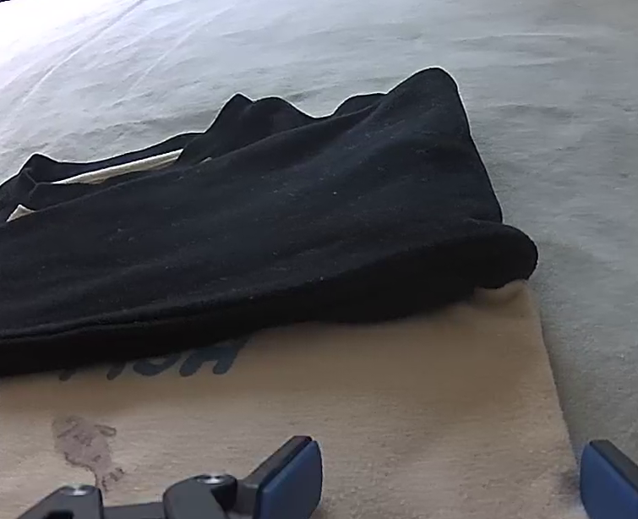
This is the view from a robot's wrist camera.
Operator: From where this photo was taken, how far away is the point at (501, 490) in metres? Tell me briefly.
Robot: The depth of the point at (501, 490) is 0.148 metres.
Operator: Which of the cream printed garment at (410, 456) or the point at (599, 162) is the shorter distance from the camera? Answer in a sentence.
Robot: In this photo, of the cream printed garment at (410, 456) and the point at (599, 162), the one closer to the camera is the cream printed garment at (410, 456).
Operator: I want to know how far the point at (611, 73) is from the camera. In metres, please. Answer in a sentence.
Robot: Relative to the camera, the point at (611, 73) sits at a depth of 0.333 metres.
Operator: I'm checking: the point at (221, 103) further than 0.8 metres from the camera?
Robot: No
Operator: Is the point at (454, 233) nearer than 0.5 metres to the camera or not?
Robot: Yes
Operator: Which has more distance from the camera: the point at (505, 466) or the point at (416, 401)? Answer in a sentence.
Robot: Comparing the point at (416, 401) with the point at (505, 466), the object at greater depth is the point at (416, 401).
